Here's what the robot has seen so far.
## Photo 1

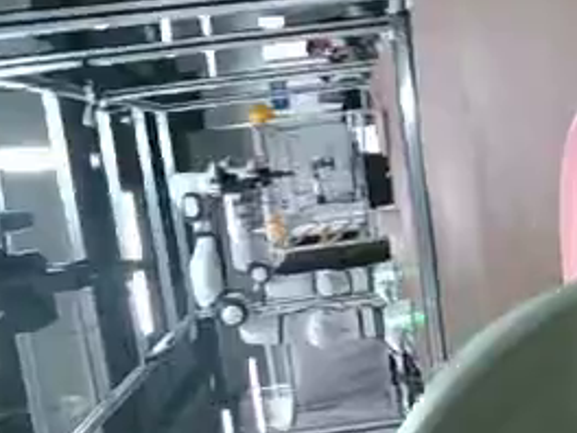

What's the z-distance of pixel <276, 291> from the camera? Pixel <276, 291> has a depth from the camera of 3.99 m.
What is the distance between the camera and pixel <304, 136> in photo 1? Along the camera's viewing axis, pixel <304, 136> in photo 1 is 5.38 m out.
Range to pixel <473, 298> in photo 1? Pixel <473, 298> in photo 1 has a depth from the camera of 1.27 m.
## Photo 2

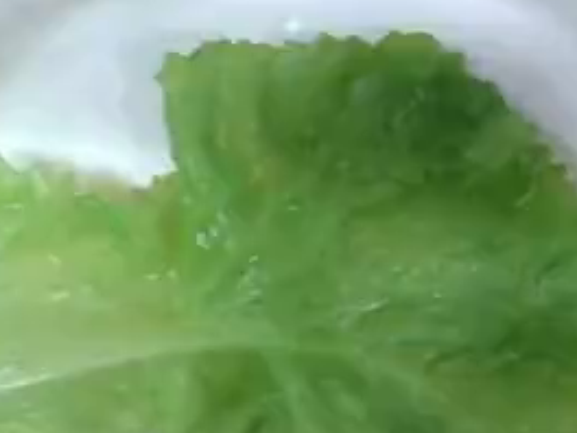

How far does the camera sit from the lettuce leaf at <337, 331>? The lettuce leaf at <337, 331> is at a depth of 0.16 m.
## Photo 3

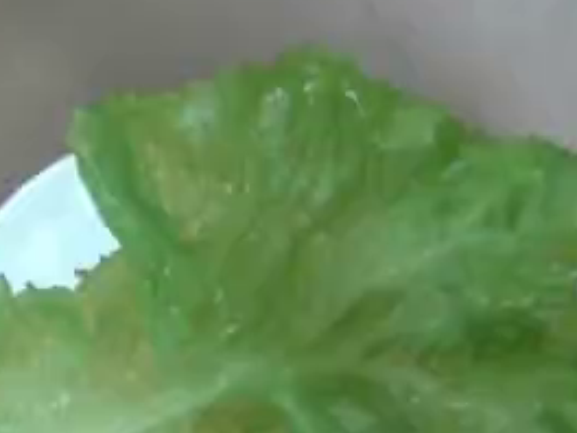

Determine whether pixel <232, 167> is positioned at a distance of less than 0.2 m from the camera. yes
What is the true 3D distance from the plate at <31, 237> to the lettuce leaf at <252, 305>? The segment joining the plate at <31, 237> and the lettuce leaf at <252, 305> has a length of 0.18 m.
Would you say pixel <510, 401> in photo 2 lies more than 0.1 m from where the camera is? yes
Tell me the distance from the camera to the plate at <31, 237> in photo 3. The distance from the camera to the plate at <31, 237> in photo 3 is 0.31 m.
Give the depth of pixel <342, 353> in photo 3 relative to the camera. Relative to the camera, pixel <342, 353> in photo 3 sits at a depth of 0.14 m.
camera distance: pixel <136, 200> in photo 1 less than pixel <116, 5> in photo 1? no
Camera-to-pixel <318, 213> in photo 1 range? The distance from the camera to pixel <318, 213> in photo 1 is 5.49 m.
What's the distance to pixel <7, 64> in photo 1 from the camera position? Pixel <7, 64> in photo 1 appears at a camera distance of 3.14 m.
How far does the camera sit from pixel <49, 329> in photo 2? Pixel <49, 329> in photo 2 is at a depth of 0.16 m.
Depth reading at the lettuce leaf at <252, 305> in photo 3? In camera coordinates, the lettuce leaf at <252, 305> in photo 3 has a depth of 0.15 m.
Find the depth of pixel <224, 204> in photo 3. The image puts pixel <224, 204> in photo 3 at a depth of 0.15 m.
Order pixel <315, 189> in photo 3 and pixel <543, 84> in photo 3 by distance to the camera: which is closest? Depth-wise, of pixel <315, 189> in photo 3 and pixel <543, 84> in photo 3, the nearer is pixel <315, 189> in photo 3.
